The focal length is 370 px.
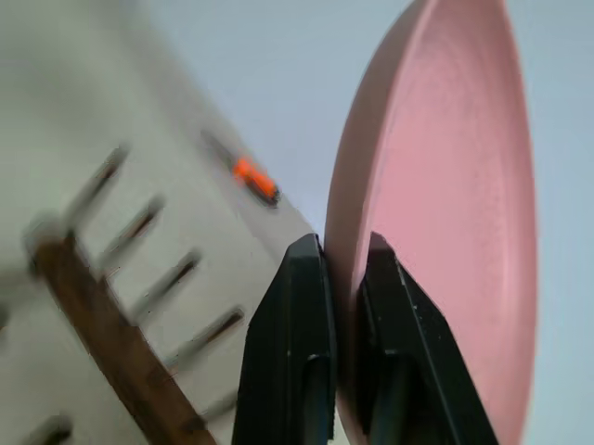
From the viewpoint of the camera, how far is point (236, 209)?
488 mm

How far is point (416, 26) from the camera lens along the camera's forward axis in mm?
80

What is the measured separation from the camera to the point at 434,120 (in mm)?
150

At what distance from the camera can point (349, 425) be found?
0.07 meters

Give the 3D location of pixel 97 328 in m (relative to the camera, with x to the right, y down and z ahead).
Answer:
(-0.120, 0.066, 0.223)

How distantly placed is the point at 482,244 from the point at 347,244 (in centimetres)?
16.1

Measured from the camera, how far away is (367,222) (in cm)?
7.0

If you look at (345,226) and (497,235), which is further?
(497,235)

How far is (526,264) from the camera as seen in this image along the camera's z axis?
21.6 centimetres

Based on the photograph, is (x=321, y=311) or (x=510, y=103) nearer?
(x=321, y=311)

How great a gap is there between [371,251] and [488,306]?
166 millimetres

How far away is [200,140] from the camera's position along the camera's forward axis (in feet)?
1.84

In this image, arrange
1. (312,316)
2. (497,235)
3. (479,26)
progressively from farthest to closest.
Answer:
(497,235), (479,26), (312,316)

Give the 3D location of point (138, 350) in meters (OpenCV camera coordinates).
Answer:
(-0.100, 0.084, 0.236)

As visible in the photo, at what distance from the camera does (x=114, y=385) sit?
0.22 m

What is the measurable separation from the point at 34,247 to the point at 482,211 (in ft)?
0.90

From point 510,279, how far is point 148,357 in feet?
0.76

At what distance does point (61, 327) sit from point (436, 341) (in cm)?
22.7

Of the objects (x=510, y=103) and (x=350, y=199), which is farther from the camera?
(x=510, y=103)

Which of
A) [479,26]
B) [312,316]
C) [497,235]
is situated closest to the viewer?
[312,316]

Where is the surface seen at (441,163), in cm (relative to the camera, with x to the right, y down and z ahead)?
(6.5, -2.6, 16.0)

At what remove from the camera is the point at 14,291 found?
0.21 m

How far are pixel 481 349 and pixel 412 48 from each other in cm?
17.8
